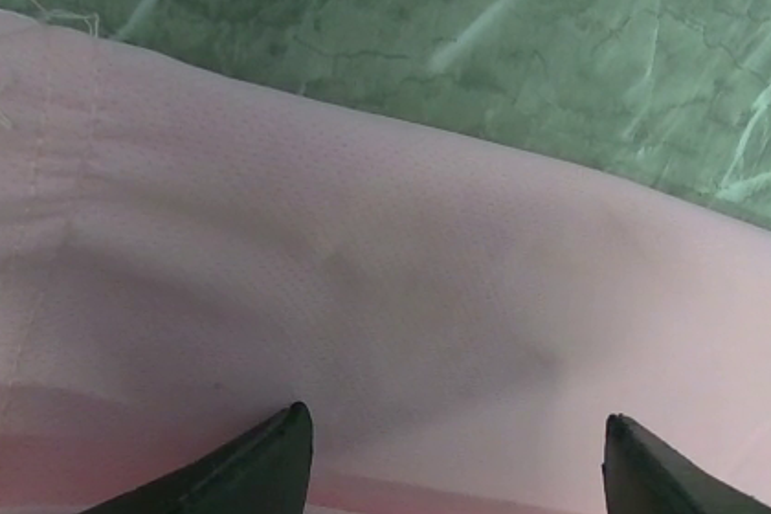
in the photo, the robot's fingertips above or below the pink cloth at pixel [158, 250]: Below.
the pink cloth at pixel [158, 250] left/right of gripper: Left.
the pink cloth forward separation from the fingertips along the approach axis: 1 cm.
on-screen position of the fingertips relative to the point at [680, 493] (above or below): Above.
